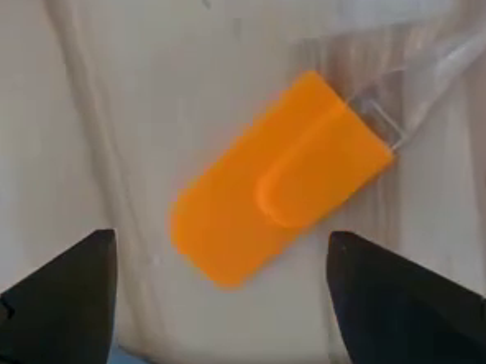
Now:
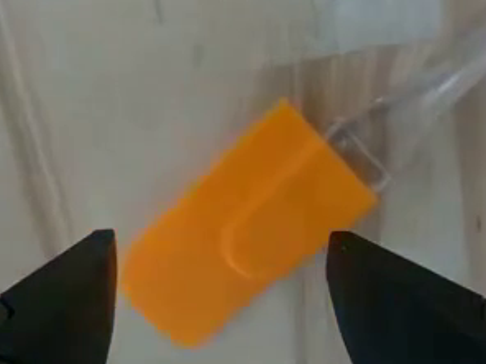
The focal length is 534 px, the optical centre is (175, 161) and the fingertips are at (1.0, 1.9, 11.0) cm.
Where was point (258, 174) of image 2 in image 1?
[290, 134]
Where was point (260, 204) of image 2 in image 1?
[291, 160]
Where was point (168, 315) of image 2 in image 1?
[210, 259]
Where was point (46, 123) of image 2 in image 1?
[109, 97]
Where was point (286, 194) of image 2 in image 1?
[314, 151]
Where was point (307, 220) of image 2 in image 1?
[334, 174]
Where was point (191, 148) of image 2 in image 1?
[231, 113]
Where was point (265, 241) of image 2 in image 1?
[296, 193]
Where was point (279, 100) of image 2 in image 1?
[307, 70]
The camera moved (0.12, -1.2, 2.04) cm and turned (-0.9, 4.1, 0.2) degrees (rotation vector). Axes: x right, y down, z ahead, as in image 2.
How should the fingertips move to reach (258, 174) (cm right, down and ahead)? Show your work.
Match in image 1: (290, 134)
Lens distortion: small
Corrected for the turn = (290, 134) rotated by (0.9, -4.1, -0.2) degrees = (251, 126)
Disparity in y = 126 - 174 = -48 px
Pixels from centre = 126 - 161 = -35 px
Depth = (focal length * move down - pixels from centre * move ahead) / disparity = (534 * (-1.2) - (-35) * 2.04) / (-48) = (-640.8 - (-71.4)) / (-48) = -569.4 / (-48) = 11.9 cm
Right of the camera = (x - centre x) * depth / focal length = (258 - 175) * 11.9 / 534 = 1.8 cm
Down from the camera = (y - centre y) * depth / focal length = (174 - 161) * 11.9 / 534 = 0.3 cm
Offset = (right, down, depth) - fingertips = (1.8, 0.3, 11.9) - (1.0, 1.9, 11.0) = (0.8, -1.6, 0.9) cm
If I closed now, would that point be between the fingertips? maybe
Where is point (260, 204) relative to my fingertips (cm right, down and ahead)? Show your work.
Match in image 1: (291, 160)
Lens distortion: small
Corrected for the turn = (291, 160) rotated by (0.9, -4.1, -0.2) degrees = (252, 151)
Disparity in y = 151 - 204 = -53 px
Pixels from centre = 151 - 161 = -10 px
Depth = (focal length * move down - pixels from centre * move ahead) / disparity = (534 * (-1.2) - (-10) * 2.04) / (-53) = (-640.8 - (-20.4)) / (-53) = -620.4 / (-53) = 11.7 cm
Right of the camera = (x - centre x) * depth / focal length = (260 - 175) * 11.7 / 534 = 1.9 cm
Down from the camera = (y - centre y) * depth / focal length = (204 - 161) * 11.7 / 534 = 0.9 cm
Offset = (right, down, depth) - fingertips = (1.9, 0.9, 11.7) - (1.0, 1.9, 11.0) = (0.9, -1.0, 0.7) cm
If I closed now, would that point be between the fingertips? maybe
